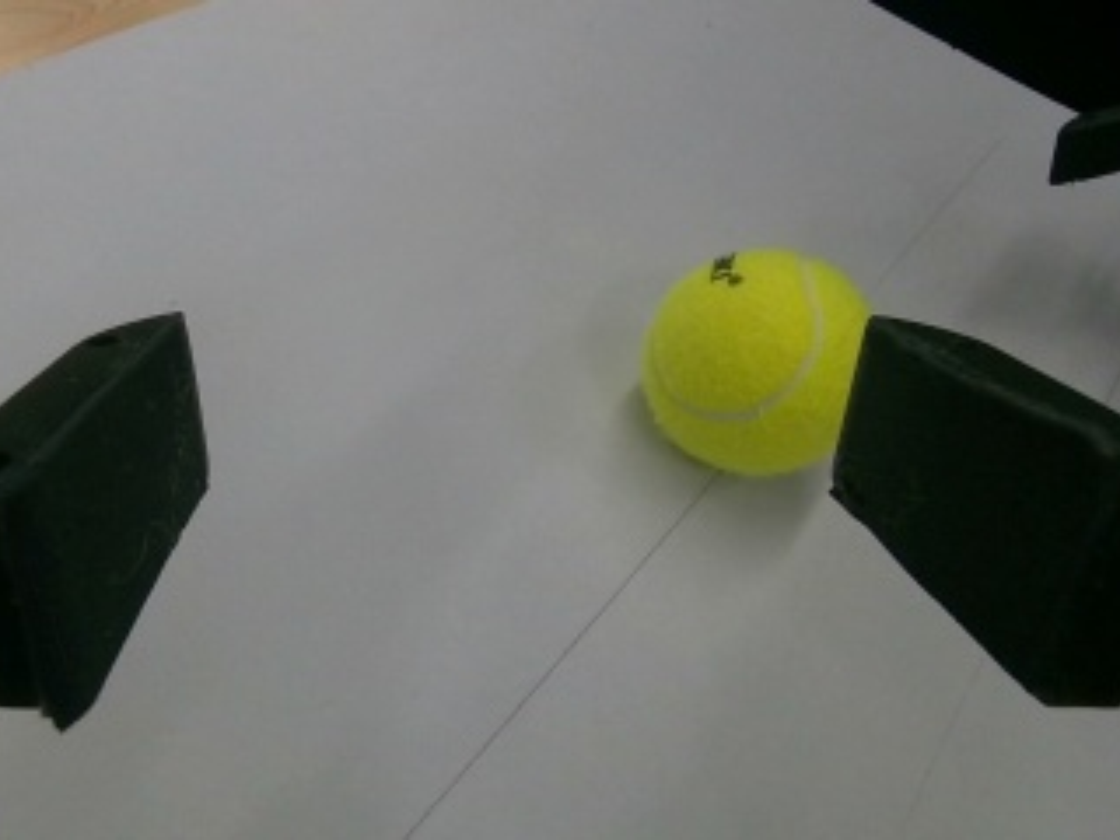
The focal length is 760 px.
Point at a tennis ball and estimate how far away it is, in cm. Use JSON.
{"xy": [764, 313], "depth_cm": 20.0}
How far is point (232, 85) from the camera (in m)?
0.309
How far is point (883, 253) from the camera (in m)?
0.320
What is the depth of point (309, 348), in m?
0.245
